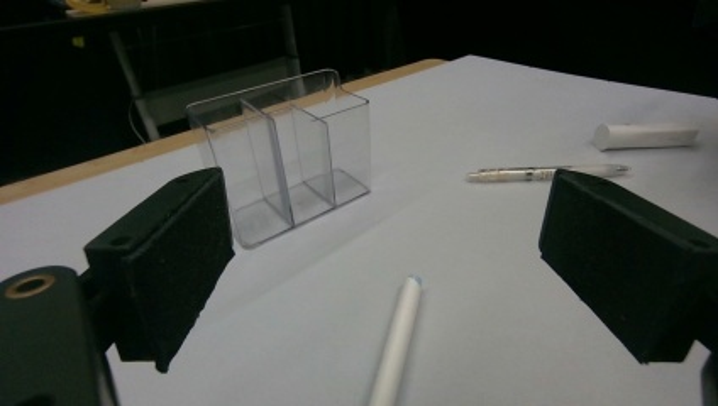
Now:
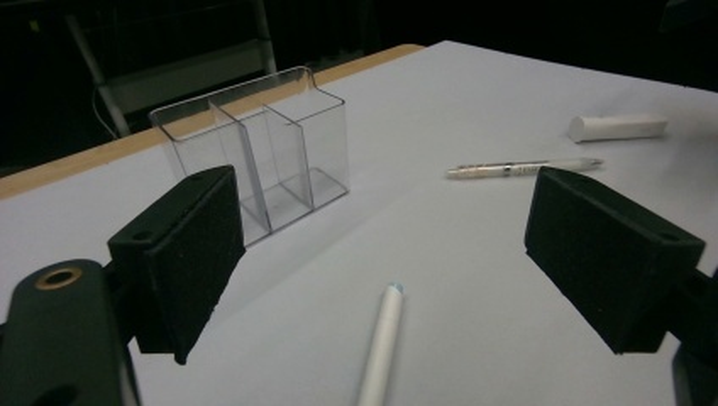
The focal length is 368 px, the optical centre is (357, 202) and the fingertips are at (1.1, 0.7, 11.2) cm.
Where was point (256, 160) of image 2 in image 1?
[283, 156]
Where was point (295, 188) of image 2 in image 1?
[318, 187]
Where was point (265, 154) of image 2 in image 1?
[290, 153]
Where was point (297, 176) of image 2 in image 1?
[320, 176]
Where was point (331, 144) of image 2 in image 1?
[354, 147]
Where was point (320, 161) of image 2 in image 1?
[344, 163]
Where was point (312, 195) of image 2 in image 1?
[334, 193]
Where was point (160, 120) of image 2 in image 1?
[193, 114]
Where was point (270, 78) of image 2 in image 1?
[298, 79]
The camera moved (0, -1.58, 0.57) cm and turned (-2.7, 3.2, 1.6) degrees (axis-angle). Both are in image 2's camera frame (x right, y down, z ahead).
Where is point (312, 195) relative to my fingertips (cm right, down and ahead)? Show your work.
Same point in image 1: (334, 193)
Lens distortion: small
Corrected for the turn = (334, 193) rotated by (2.7, -3.2, -1.6) degrees = (313, 176)
Parallax in y = 176 − 195 = -19 px
Pixels from centre = 176 − 202 = -26 px
Depth = (focal length × move down − pixels from centre × move ahead) ÷ parallax = (368 × (-1.58) − (-26) × 0.57) ÷ (-19) = (-581.44 − (-14.82)) ÷ (-19) = -566.62 ÷ (-19) = 29.8 cm
Right of the camera = (x − centre x) × depth ÷ focal length = (312 − 357) × 29.8 ÷ 368 = -3.6 cm
Down from the camera = (y − centre y) × depth ÷ focal length = (195 − 202) × 29.8 ÷ 368 = -0.6 cm
From the fingertips = (right, down, depth) − fingertips = (-3.6, -0.6, 29.8) − (1.1, 0.7, 11.2) = (-4.7, -1.3, 18.6) cm
Would the fingertips close on that exact spot? no
